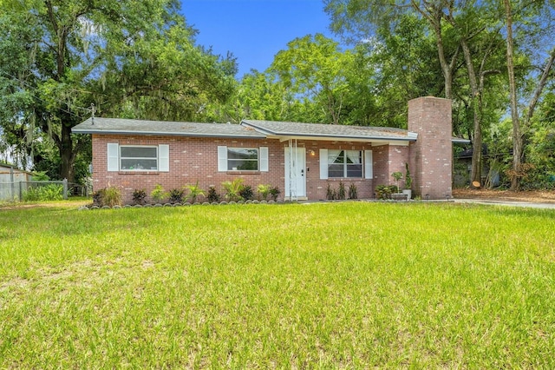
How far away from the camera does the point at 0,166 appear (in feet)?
48.0

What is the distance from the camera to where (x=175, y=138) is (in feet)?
38.4

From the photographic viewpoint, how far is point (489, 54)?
18.8 metres

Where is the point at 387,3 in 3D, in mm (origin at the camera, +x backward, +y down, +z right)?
(-19031, -10293, 6215)

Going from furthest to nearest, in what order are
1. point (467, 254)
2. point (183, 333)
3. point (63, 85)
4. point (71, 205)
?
point (63, 85), point (71, 205), point (467, 254), point (183, 333)

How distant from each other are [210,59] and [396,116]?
42.5ft

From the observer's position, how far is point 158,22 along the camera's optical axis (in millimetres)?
17750

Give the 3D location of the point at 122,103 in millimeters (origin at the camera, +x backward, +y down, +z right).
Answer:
(-17797, -4296, -8201)

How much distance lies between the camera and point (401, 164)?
45.0ft

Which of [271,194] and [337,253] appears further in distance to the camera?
[271,194]

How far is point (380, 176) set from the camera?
549 inches

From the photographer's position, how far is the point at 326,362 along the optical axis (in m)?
2.03

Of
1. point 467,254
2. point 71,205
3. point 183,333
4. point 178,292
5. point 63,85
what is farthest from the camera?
point 63,85

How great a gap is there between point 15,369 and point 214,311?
1.27 m

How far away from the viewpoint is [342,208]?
31.1 feet

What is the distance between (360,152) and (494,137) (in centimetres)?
1140

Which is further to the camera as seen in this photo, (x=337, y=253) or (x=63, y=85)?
(x=63, y=85)

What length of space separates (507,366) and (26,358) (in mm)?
2931

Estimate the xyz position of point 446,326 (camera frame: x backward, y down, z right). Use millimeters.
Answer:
(-2447, 1027, 1229)

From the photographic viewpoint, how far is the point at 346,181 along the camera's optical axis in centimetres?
1388

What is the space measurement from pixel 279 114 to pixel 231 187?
17.8 meters

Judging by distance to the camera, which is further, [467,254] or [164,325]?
[467,254]

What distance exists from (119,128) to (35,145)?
37.2 feet
